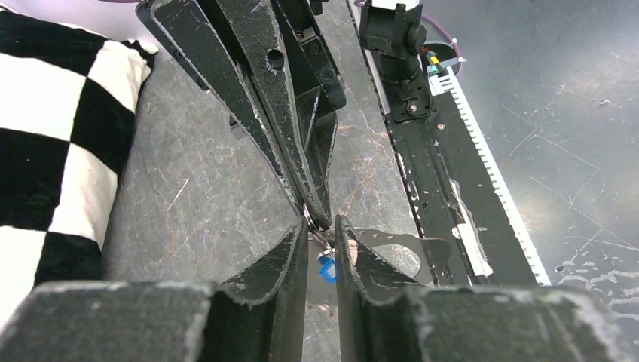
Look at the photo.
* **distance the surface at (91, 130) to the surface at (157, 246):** 24 cm
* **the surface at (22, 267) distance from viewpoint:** 43 cm
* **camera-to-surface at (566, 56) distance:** 50 cm
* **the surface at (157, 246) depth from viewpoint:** 56 cm
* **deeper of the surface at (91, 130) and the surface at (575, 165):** the surface at (91, 130)
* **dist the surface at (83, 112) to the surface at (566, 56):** 80 cm
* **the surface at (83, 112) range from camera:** 56 cm
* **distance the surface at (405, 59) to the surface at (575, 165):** 28 cm
